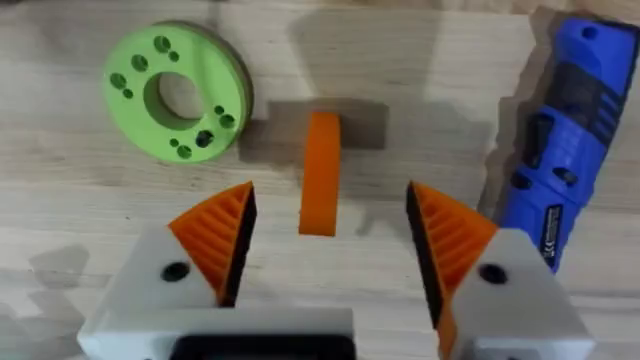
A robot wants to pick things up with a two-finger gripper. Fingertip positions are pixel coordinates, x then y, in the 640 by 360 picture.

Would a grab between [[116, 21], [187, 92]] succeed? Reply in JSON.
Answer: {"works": true}

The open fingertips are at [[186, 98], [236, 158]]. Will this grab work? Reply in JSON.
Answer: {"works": true}

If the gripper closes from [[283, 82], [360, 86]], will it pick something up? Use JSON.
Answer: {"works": false, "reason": "misses"}

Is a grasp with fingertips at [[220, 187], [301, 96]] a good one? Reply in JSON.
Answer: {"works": false, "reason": "misses"}

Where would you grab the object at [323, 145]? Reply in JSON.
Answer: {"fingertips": [[284, 172], [357, 179]]}

